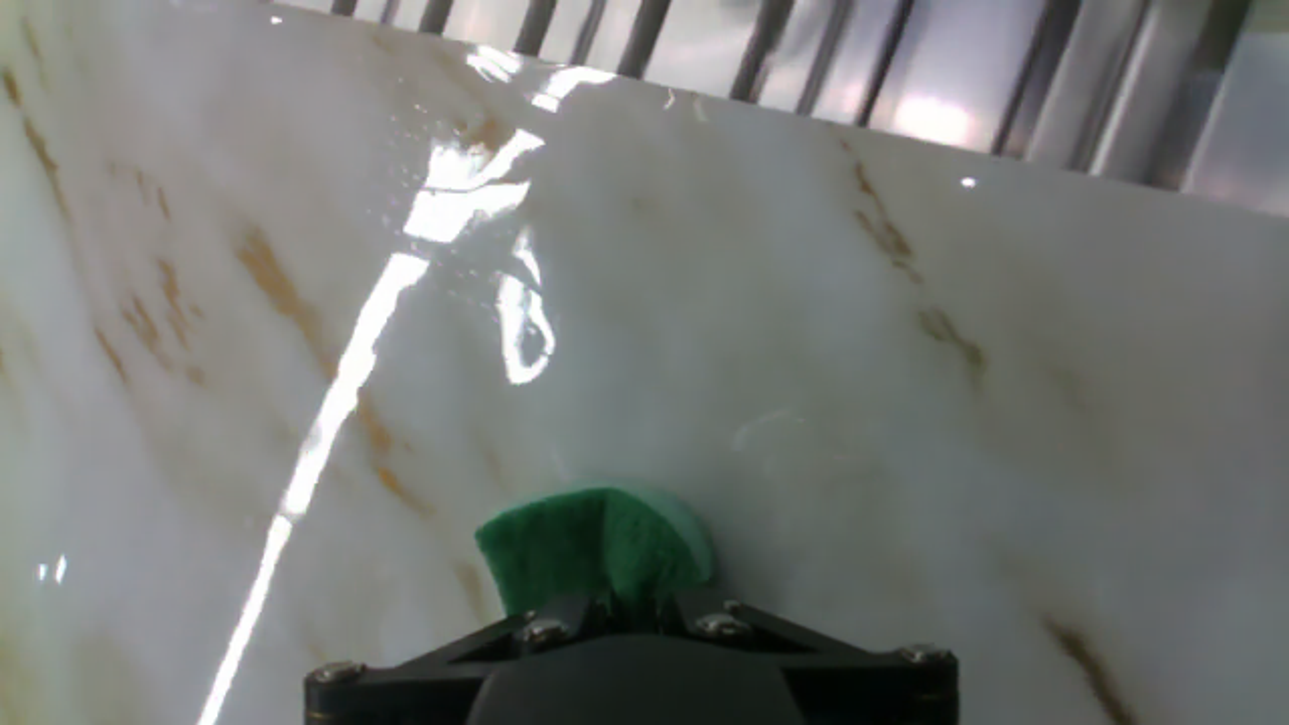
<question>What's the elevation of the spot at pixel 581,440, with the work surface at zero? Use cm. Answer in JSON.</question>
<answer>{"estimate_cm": 0.0}</answer>
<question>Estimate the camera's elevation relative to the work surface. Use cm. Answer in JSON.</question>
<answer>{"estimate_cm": 26.4}</answer>
